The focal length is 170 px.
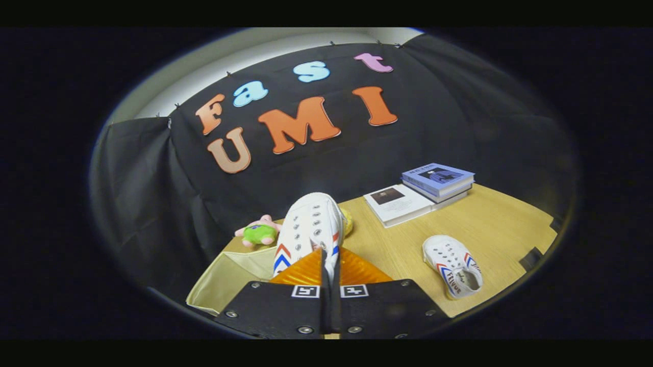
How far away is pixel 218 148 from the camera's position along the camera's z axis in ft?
2.622

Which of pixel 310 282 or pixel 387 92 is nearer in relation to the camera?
pixel 310 282

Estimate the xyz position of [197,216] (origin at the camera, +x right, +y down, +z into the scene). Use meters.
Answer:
(-0.914, 0.207, 0.848)

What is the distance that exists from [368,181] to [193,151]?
114.2cm

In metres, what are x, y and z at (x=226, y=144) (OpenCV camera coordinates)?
(-0.607, -0.305, 0.796)

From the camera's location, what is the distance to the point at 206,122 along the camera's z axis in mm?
737

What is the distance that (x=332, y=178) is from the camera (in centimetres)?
87.3

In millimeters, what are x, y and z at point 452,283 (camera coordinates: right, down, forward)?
(193, 171, 169)

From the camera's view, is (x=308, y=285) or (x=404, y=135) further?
(x=404, y=135)

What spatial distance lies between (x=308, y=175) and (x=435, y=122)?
0.820m

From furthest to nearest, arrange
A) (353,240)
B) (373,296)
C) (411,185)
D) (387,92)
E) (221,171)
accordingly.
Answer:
(221,171) → (387,92) → (411,185) → (353,240) → (373,296)

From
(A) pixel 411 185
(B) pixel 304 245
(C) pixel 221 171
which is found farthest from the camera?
(C) pixel 221 171

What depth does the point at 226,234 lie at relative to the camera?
994 mm

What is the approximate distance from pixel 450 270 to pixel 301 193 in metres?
0.804

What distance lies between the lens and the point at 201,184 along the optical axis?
87.5cm

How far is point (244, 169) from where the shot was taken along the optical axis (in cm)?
85.1

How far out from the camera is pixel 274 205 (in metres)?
0.925

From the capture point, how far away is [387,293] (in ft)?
0.206

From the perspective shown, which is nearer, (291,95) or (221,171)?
(291,95)

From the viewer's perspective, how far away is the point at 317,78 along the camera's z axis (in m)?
0.689

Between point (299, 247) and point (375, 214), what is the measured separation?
0.465 metres

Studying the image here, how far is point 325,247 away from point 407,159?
2.813 feet

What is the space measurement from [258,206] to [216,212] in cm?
35.5
